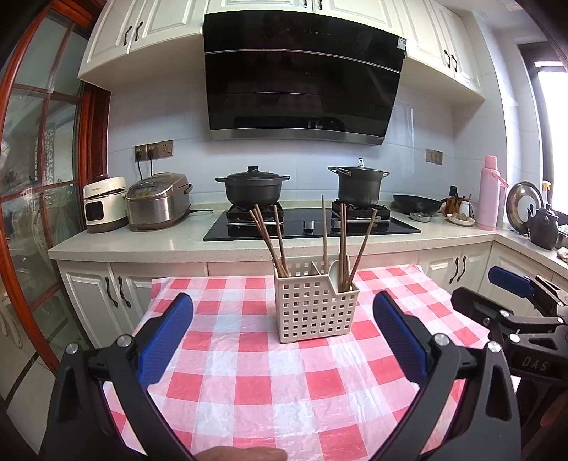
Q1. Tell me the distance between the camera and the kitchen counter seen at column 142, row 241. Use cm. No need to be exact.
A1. approx. 65 centimetres

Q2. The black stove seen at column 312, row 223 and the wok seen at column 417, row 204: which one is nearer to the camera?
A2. the black stove

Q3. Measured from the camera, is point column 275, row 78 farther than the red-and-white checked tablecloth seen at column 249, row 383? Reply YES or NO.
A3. YES

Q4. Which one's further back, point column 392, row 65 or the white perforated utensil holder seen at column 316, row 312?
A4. point column 392, row 65

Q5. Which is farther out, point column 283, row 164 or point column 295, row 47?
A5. point column 283, row 164

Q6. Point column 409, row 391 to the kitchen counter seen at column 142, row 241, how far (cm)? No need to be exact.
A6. approx. 84 centimetres

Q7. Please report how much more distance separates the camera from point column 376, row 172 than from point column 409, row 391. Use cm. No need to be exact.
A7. approx. 58 centimetres

